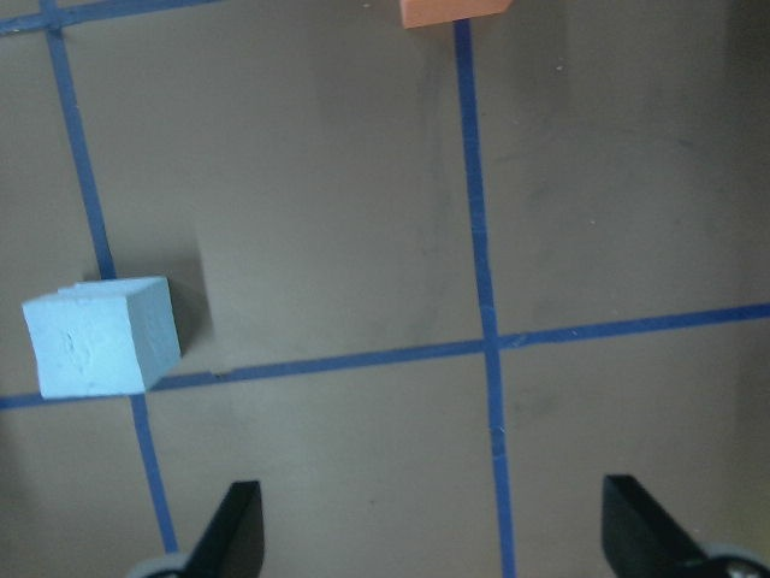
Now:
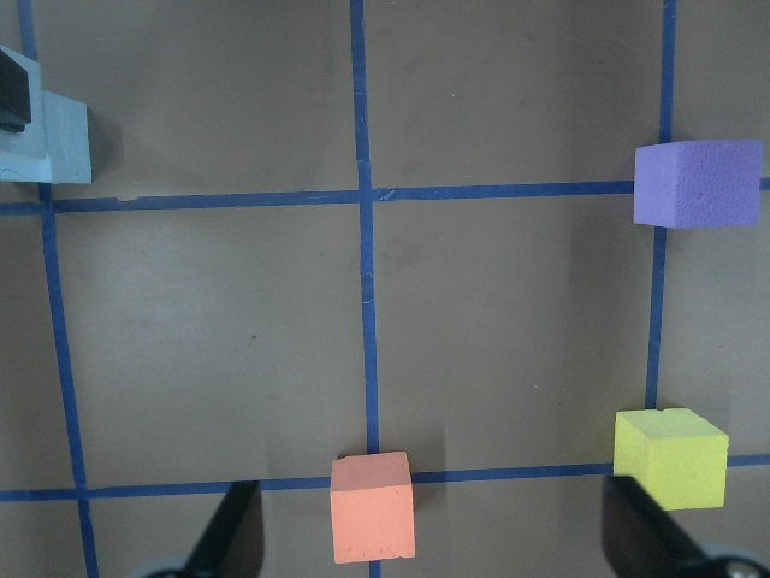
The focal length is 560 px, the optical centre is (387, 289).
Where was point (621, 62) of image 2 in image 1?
out of view
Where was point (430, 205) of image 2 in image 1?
[568, 348]
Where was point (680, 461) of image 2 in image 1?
out of view
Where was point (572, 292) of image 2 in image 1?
[739, 427]
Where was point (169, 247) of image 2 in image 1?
[272, 418]
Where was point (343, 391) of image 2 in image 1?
[476, 551]
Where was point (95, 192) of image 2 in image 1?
[186, 367]
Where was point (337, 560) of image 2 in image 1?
out of view
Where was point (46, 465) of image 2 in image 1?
out of view
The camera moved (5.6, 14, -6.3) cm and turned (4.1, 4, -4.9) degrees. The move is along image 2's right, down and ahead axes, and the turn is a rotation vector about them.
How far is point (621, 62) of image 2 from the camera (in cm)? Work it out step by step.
Same point in image 1: out of view, so can't triangulate
Depth by eye ~ 42.6 cm
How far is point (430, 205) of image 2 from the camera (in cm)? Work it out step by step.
Same point in image 1: (568, 348)
Lens distortion: small
Corrected for the turn = (568, 348) rotated by (-4.1, -4, 4.9) degrees = (520, 401)
Parallax in y = 401 - 205 = 196 px
Pixels from centre = 401 - 289 = 112 px
Depth = (focal length * move down - pixels from centre * move ahead) / parallax = (560 * 14 - 112 * (-6.3)) / 196 = (7840 - (-705.6)) / 196 = 8545.6 / 196 = 43.6 cm
